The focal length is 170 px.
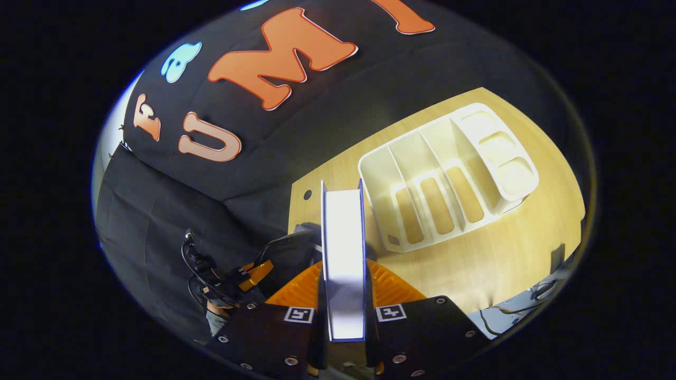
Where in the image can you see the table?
[501,253]

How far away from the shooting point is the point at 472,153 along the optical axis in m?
0.267

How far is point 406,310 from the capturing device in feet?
0.199

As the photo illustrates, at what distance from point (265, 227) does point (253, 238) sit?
14.7 cm

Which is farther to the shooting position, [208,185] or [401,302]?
[208,185]

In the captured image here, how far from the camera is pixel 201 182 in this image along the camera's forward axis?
0.745m

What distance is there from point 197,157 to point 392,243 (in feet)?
2.852

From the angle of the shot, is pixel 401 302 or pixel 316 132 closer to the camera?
pixel 401 302

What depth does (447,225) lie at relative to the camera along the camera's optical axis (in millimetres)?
359

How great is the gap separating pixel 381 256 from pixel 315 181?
0.527m

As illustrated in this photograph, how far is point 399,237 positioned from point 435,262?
4.87 inches

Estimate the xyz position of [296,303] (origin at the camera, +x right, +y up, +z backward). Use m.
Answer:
(-0.026, -0.073, -0.079)

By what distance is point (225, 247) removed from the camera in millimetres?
893

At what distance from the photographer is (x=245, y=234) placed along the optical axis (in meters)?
1.026

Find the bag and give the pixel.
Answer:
(288, 248)

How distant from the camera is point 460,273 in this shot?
0.926ft

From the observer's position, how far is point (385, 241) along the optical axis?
32.2 cm

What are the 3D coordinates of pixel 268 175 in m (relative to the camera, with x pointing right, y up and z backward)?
(-0.373, 0.115, -0.831)

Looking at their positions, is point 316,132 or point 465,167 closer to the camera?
point 465,167
